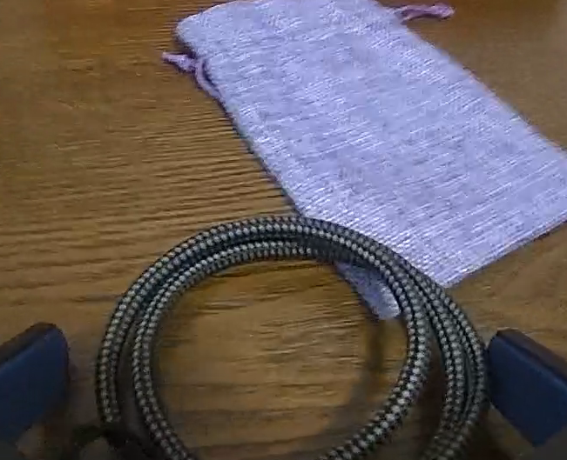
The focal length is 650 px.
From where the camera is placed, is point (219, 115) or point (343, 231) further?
point (219, 115)

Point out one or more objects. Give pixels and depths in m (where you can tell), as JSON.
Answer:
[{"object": "coiled grey braided cable", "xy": [421, 336]}, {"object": "flat purple pouch", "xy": [369, 119], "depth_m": 0.216}]

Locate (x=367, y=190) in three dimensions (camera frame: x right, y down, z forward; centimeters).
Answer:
(2.5, -1.2, 19.5)

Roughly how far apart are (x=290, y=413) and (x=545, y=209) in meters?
0.106

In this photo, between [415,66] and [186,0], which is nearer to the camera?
[415,66]

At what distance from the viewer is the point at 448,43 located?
26.4 cm

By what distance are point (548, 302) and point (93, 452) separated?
0.130 m

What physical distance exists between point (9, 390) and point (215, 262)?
66mm

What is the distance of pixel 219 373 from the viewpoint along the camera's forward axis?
0.158 meters

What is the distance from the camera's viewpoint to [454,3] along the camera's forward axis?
289 mm

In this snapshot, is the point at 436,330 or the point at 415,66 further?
the point at 415,66

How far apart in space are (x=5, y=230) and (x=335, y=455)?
4.55 inches

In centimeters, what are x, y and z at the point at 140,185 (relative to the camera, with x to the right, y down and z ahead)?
(-4.4, -1.3, 19.6)

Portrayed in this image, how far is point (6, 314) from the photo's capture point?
16.2 cm

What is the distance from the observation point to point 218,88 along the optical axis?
0.217 metres

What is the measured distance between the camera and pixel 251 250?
0.166 metres

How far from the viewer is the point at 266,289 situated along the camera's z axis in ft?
0.573

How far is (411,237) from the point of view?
184 millimetres
